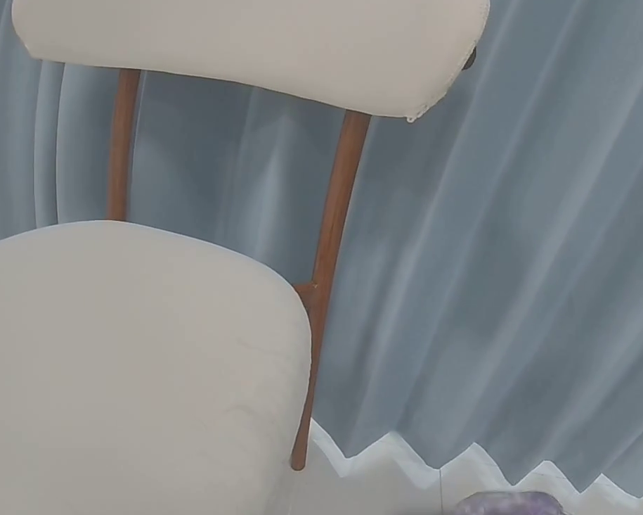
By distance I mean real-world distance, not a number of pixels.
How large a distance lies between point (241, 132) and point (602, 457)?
3.128 ft

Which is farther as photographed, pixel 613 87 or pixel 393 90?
pixel 613 87

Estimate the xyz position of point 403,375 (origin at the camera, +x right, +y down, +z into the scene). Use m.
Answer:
(0.144, 0.213, 0.635)

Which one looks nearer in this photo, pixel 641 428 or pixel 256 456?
pixel 256 456

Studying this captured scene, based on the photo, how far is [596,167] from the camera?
383 millimetres

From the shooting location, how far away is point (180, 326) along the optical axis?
10.97 inches

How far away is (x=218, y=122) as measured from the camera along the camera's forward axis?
21.00 inches

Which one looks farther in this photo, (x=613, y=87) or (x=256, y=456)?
(x=613, y=87)

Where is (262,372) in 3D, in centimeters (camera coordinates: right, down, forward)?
(-4.2, 7.5, 24.6)

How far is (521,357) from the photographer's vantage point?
1.947ft

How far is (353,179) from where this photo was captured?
417 millimetres

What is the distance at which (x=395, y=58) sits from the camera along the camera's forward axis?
0.281 metres

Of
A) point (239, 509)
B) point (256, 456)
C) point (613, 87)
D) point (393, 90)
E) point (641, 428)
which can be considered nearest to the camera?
point (239, 509)

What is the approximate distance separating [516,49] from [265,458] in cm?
49.5

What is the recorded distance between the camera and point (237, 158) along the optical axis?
57.3 centimetres

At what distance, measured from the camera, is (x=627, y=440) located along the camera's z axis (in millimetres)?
515

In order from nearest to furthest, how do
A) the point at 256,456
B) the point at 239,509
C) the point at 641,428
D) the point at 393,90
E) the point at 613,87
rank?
the point at 239,509 < the point at 256,456 < the point at 393,90 < the point at 613,87 < the point at 641,428

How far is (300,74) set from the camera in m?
0.346

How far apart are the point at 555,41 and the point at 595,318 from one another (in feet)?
1.455

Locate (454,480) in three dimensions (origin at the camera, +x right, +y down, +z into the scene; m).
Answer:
(0.264, 0.475, 0.649)

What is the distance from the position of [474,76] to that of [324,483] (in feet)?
2.353

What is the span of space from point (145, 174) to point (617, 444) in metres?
0.999

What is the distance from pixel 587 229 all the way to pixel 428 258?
0.264 meters
